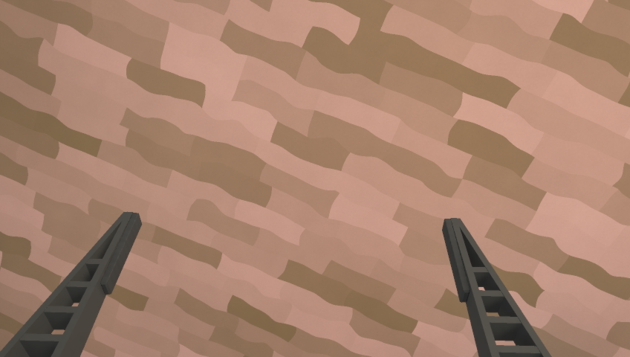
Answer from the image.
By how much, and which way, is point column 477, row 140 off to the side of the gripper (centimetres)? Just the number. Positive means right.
+7.3
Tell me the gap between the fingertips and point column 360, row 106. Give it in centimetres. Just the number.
8.4
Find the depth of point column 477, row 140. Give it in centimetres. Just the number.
20.7
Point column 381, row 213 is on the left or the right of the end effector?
right
